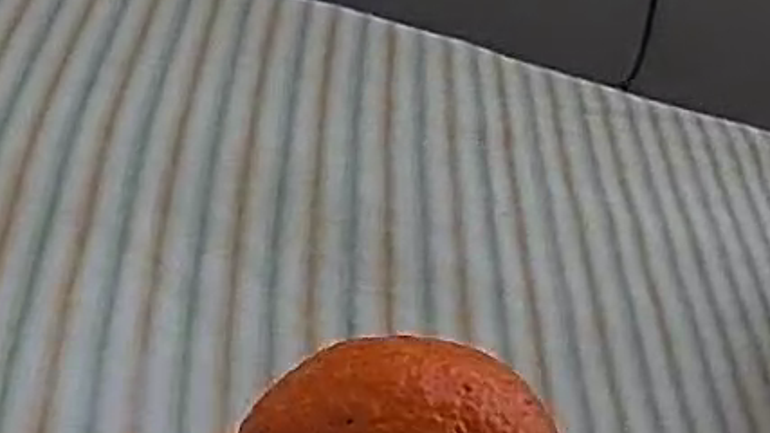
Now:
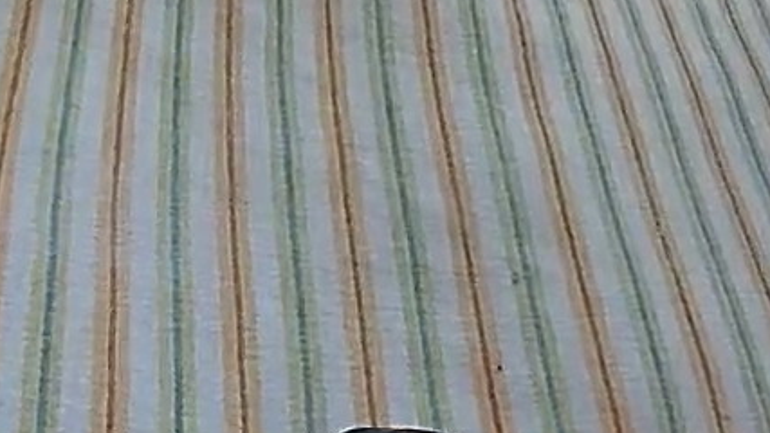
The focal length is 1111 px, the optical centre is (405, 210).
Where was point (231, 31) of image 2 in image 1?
[237, 259]
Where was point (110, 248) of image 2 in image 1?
[133, 412]
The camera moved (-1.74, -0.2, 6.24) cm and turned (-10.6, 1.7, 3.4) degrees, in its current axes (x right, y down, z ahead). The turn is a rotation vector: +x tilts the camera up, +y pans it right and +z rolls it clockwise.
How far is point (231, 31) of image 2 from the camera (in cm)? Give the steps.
In image 1: (237, 259)
Lens distortion: small
Without the rotation = (237, 259) rotated by (10.6, -1.7, -3.4) degrees = (199, 63)
Shift in x = 199 - 231 = -32 px
Pixels from centre = 199 - 405 = -206 px
Depth = (focal length · move right - pixels from centre · move ahead) / shift = (1111 · (-1.74) - (-206) · 6.24) / (-32) = (-1933.14 - (-1285.44)) / (-32) = -647.7 / (-32) = 20.2 cm
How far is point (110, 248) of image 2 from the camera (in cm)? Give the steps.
In image 1: (133, 412)
Lens distortion: too large to triangulate
Estimated depth ≈ 15.9 cm
